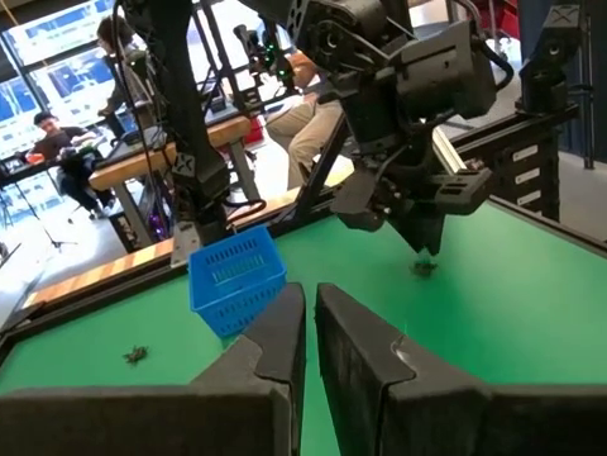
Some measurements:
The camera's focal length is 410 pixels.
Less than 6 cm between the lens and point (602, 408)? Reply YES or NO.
YES.

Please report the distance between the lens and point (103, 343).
52.8 cm.

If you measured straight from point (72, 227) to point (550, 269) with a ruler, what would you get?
387.2 cm.

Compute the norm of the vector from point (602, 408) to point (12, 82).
406.1 cm.

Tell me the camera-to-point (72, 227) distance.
352.0 cm.

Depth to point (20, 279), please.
286.3 cm.

